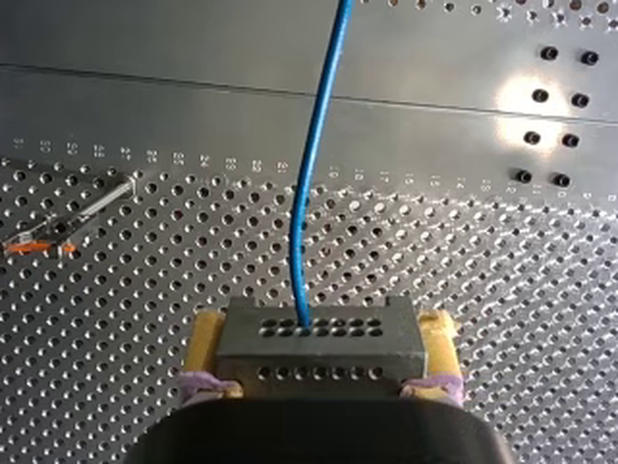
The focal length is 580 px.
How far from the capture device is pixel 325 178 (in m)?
0.452

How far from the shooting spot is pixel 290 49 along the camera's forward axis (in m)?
0.426

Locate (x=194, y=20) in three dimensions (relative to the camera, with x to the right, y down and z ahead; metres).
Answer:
(-0.082, -0.150, 0.420)

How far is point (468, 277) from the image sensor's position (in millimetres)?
476

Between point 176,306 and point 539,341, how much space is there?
0.309m

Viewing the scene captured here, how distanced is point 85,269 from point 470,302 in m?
0.316

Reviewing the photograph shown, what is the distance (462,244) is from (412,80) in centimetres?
13.6

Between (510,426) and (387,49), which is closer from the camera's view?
(387,49)

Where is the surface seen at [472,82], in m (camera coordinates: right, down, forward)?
(0.121, -0.110, 0.433)

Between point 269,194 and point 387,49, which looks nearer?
point 387,49

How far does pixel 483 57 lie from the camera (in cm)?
42.8

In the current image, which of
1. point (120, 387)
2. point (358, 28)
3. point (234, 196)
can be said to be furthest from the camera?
point (120, 387)

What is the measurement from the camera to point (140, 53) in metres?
0.426

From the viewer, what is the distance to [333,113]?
438 millimetres

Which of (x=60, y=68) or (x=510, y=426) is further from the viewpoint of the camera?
(x=510, y=426)

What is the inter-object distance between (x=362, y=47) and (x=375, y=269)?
17.2 cm

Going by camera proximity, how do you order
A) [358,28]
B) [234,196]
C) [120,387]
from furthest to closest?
1. [120,387]
2. [234,196]
3. [358,28]

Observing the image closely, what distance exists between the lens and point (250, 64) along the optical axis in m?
0.429

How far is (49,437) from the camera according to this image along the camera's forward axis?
51.7 centimetres

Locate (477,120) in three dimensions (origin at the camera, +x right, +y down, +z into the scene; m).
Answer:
(0.127, -0.084, 0.440)

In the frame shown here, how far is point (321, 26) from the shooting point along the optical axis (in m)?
0.421

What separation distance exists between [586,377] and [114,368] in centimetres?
40.7

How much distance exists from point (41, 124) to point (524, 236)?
1.256 ft
